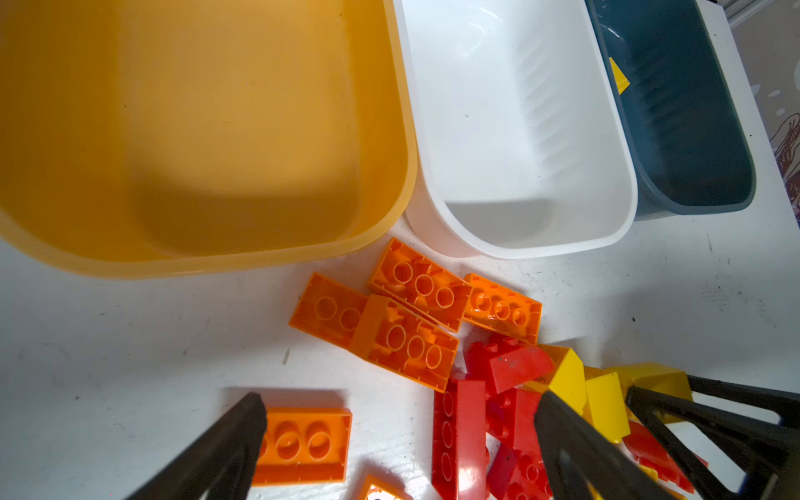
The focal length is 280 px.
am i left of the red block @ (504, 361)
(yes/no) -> Yes
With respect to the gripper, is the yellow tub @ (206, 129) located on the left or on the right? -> Left
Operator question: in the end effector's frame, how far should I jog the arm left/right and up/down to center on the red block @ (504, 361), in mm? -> 68 millimeters to the right, then 54 millimeters down
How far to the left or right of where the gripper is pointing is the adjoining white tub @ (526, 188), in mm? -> 115 millimeters to the right
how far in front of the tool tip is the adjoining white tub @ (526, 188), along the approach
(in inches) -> Approx. 7 inches
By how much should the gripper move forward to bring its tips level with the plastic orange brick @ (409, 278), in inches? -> Approx. 4 inches
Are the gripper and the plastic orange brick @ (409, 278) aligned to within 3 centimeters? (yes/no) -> Yes
